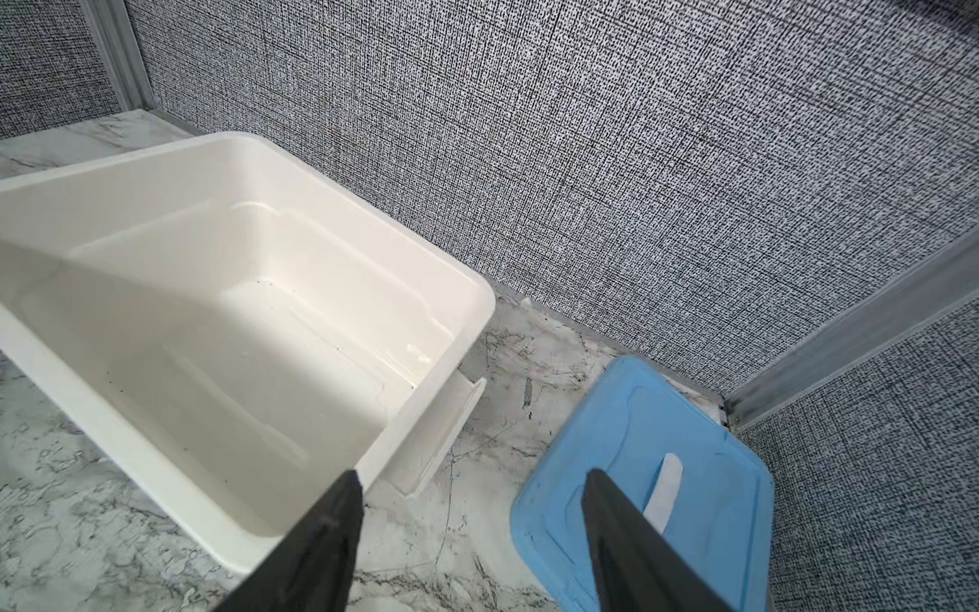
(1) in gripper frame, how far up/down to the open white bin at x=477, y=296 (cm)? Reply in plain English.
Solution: Move 5.3 cm down.
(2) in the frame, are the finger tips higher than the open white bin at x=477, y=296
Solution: No.
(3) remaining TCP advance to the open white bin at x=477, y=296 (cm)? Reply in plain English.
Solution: I'd say 21.1 cm.
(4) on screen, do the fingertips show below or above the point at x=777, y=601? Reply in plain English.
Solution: The fingertips appear above the point at x=777, y=601 in the photo.
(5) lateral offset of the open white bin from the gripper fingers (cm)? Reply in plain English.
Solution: About 0.6 cm right.
